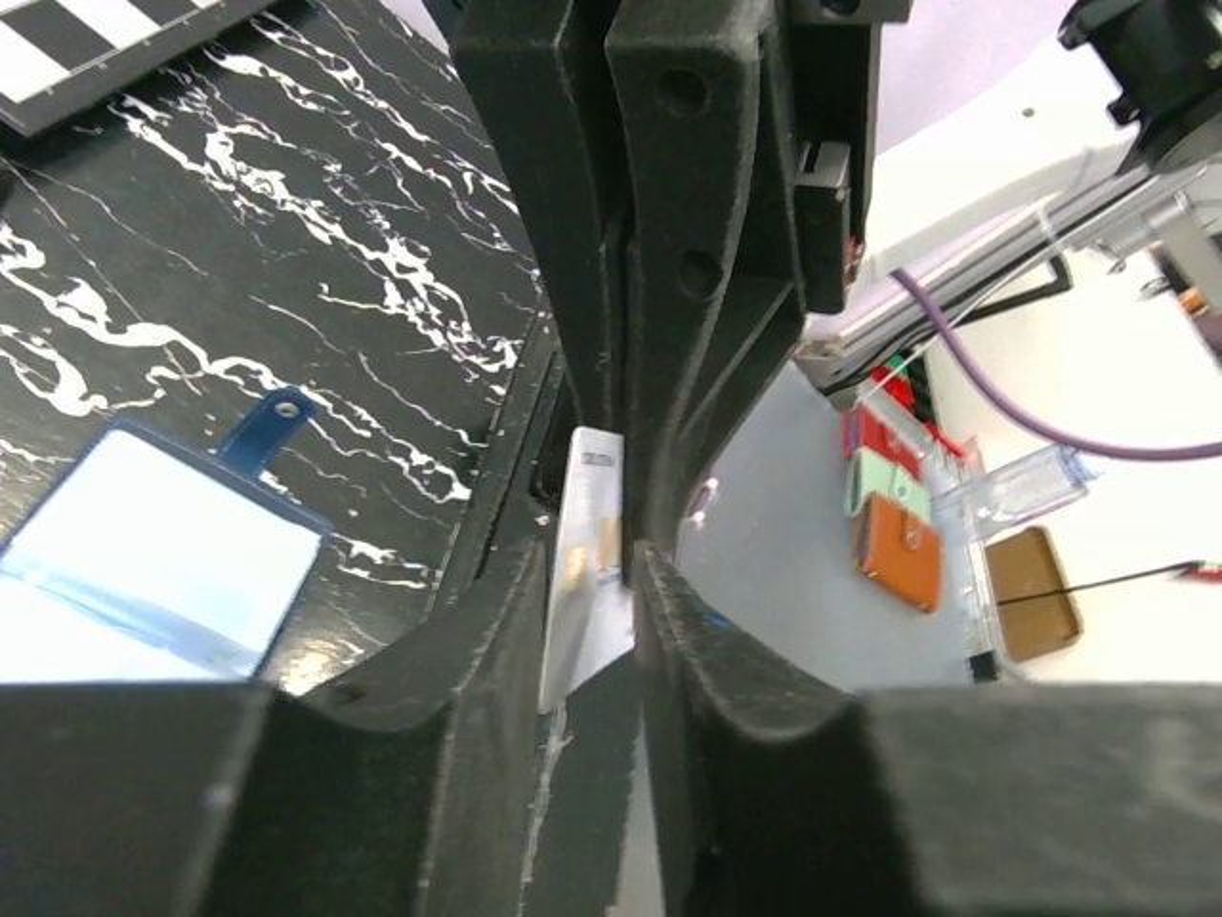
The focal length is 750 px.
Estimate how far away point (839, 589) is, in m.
0.622
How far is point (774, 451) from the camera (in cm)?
65.7
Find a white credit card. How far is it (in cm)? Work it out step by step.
Location: (587, 639)
Endpoints: (585, 681), (608, 431)
Size in the image = √((608 − 585)² + (681 − 431)²) = 251 px
Actual size ≈ 5.3 cm
Depth = focal length × actual size ÷ size in the image = 750 × 5.3 ÷ 251 = 15.8 cm
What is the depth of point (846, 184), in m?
0.152
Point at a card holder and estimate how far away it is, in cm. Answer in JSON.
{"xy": [898, 553], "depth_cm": 67.3}
